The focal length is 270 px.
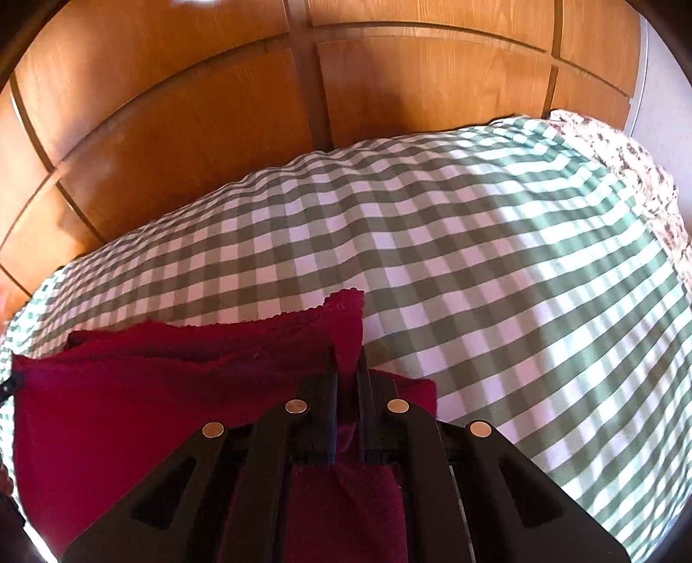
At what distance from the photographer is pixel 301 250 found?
188 mm

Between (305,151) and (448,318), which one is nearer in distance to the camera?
(448,318)

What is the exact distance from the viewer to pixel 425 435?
0.207ft

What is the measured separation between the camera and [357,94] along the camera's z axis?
257 millimetres

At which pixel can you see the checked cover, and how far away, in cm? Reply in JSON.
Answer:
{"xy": [475, 260], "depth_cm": 16.5}

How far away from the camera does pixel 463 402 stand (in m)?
0.12

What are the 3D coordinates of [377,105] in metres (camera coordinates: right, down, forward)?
(0.044, -0.229, 0.273)

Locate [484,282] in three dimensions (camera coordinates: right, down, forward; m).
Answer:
(0.092, -0.005, 0.156)

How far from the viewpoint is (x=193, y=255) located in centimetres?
19.9

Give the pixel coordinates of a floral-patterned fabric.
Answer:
(640, 173)

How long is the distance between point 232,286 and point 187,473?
14.0 centimetres

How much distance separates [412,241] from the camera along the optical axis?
0.589 ft

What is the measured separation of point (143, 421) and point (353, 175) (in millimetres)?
253

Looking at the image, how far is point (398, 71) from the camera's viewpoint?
23.5 centimetres

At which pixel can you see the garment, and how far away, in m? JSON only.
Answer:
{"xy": [151, 411], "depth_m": 0.119}

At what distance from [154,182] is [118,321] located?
8.54 inches

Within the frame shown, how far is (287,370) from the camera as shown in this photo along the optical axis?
0.12 metres

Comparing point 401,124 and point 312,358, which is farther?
point 401,124

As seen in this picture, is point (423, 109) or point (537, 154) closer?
point (537, 154)

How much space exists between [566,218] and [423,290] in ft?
0.57
